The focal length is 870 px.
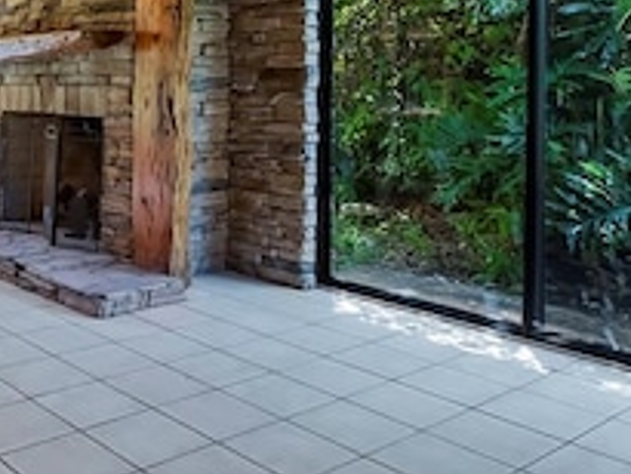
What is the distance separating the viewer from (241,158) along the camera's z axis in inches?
202

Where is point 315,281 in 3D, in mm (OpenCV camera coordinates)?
(-43, 240, 5070)

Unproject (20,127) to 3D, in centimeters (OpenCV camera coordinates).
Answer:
(-205, -76, 578)

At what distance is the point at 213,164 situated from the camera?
5099mm

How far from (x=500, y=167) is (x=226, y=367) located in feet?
5.70

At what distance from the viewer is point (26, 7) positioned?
5538mm

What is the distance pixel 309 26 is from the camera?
15.7 feet

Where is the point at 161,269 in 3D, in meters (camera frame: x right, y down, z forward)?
(-0.86, 0.18, 4.82)

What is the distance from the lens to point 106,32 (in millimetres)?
4831

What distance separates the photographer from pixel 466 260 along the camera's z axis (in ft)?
15.5

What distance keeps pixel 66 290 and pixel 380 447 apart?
2.01m

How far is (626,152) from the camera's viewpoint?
4.23 meters

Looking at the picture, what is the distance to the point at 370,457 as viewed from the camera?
9.51 feet

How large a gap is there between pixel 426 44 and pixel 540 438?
2246 mm

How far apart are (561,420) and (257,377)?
104cm

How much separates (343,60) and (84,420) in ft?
9.06

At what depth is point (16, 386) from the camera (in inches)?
124

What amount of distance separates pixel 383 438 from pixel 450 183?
198 cm
